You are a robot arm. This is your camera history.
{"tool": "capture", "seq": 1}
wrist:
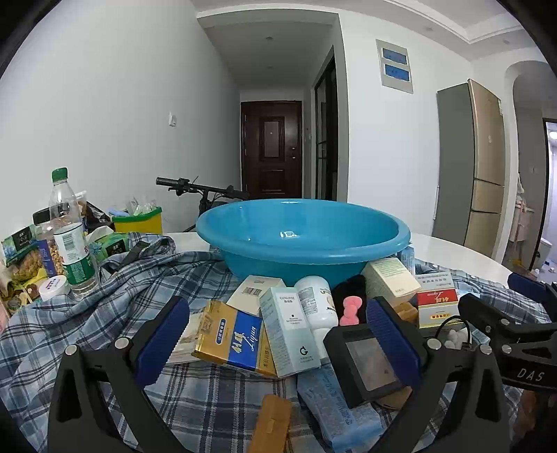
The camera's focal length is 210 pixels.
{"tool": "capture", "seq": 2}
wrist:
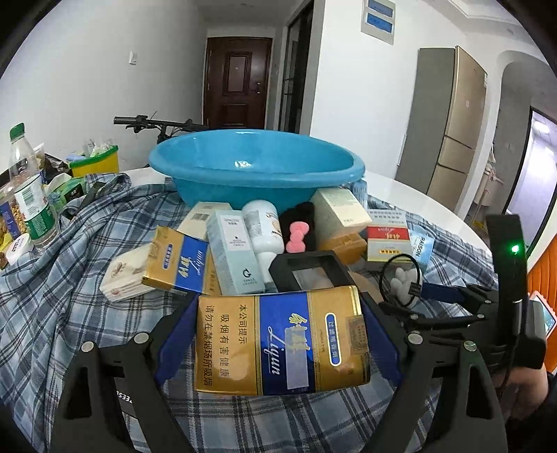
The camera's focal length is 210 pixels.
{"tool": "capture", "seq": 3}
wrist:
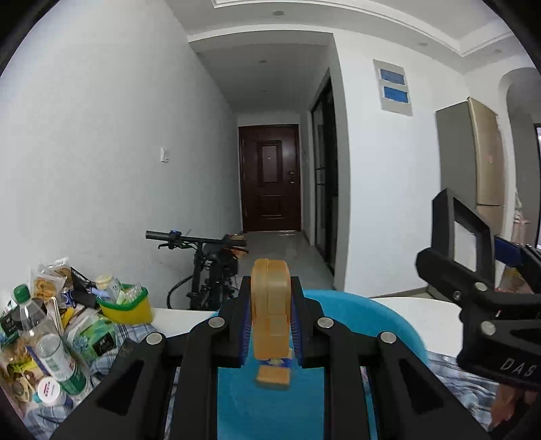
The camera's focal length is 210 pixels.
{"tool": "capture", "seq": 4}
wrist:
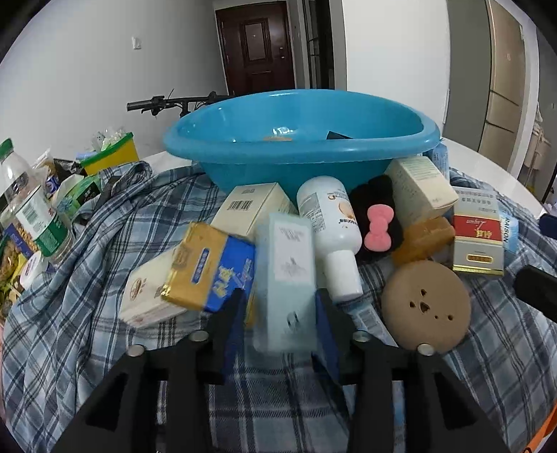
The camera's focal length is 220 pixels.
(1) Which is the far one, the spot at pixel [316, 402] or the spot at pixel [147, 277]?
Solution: the spot at pixel [147, 277]
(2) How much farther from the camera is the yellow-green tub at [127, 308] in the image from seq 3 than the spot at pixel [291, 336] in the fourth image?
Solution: 24.3 cm
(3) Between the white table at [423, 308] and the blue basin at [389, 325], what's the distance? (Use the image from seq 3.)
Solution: 25.1 cm
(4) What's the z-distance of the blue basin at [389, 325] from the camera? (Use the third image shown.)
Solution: 28.0 cm
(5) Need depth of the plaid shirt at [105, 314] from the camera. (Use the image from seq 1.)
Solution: 19.2 cm
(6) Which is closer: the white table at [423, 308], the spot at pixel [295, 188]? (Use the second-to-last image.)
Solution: the white table at [423, 308]
